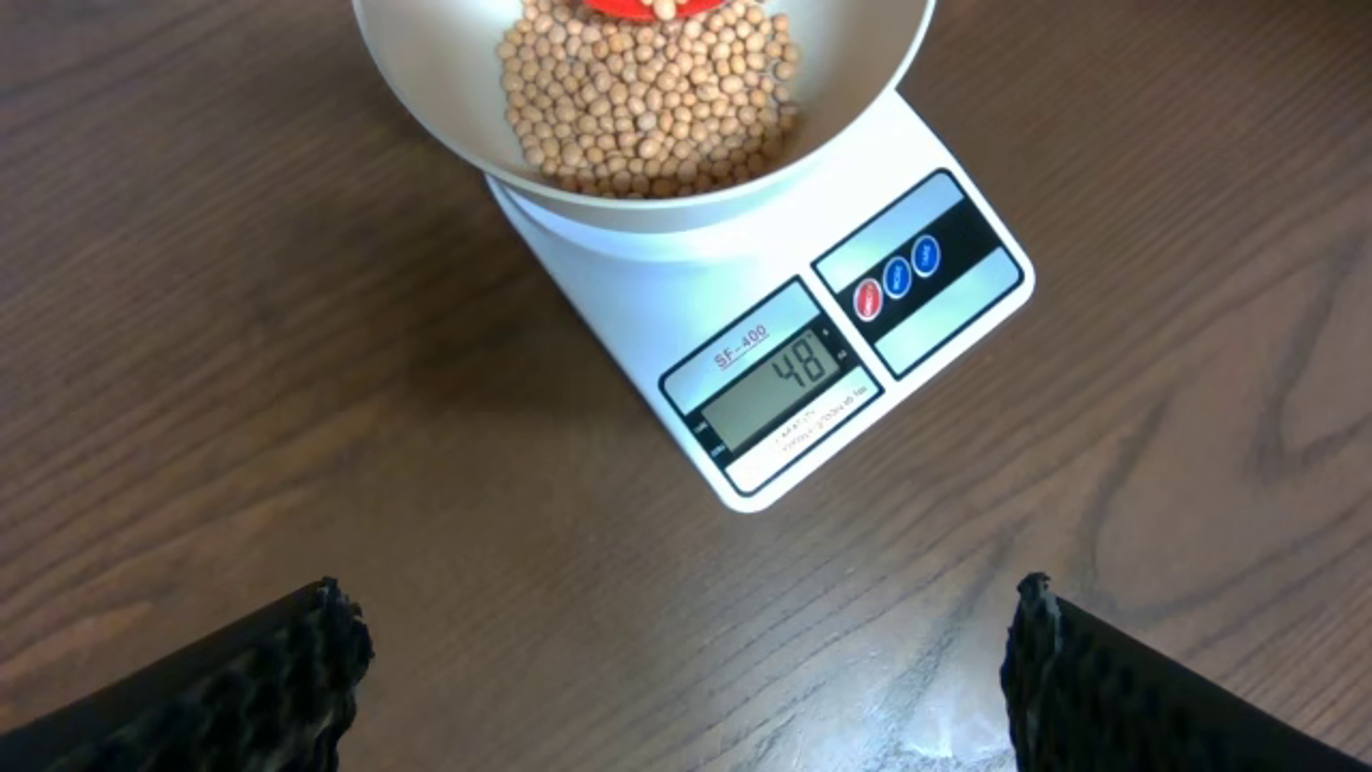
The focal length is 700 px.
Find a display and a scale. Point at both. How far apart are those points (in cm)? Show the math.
Display: at (798, 367), depth ~ 25.9 cm
Scale: at (798, 309), depth ~ 26.0 cm
Offset across the image ~ 2.2 cm
Depth offset = 26.0 - 25.9 = 0.1 cm
Distance = sqrt(offset across the image**2 + depth offset**2) = sqrt(2.2**2 + 0.1**2) = 2.2 cm
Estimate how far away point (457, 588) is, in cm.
26.0
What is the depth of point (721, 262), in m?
0.260
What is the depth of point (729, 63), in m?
0.246
